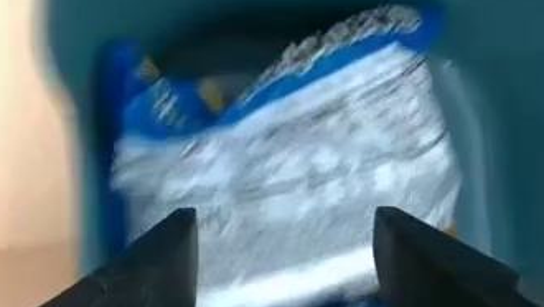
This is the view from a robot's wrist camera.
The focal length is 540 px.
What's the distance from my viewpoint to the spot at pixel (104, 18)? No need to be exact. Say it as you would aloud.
eleven centimetres

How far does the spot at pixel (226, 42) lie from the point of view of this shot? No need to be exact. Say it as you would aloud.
twenty centimetres

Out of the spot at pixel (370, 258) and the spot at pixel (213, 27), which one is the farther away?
the spot at pixel (213, 27)

